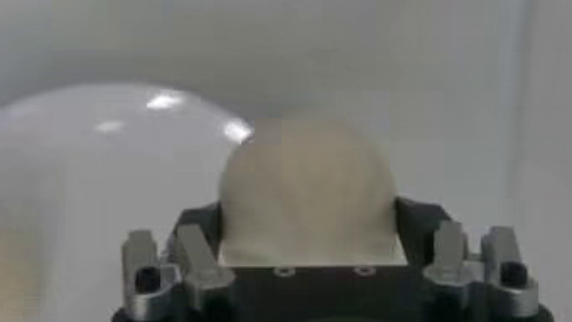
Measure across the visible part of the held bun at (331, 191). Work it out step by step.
True size ≈ 7.1 cm
Edges: (220, 193), (395, 190)
Apparent size = sqrt((395 - 220)^2 + (193 - 190)^2) = 175 px
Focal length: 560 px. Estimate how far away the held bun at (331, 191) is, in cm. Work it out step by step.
Depth = focal length * true size / apparent size = 560 * 7.1 / 175 = 22.7 cm
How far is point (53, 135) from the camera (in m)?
0.361
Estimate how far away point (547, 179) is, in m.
0.499
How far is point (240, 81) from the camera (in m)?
0.416
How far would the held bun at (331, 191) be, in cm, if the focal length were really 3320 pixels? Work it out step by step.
Depth = focal length * true size / apparent size = 3320 * 7.1 / 175 = 134.7 cm
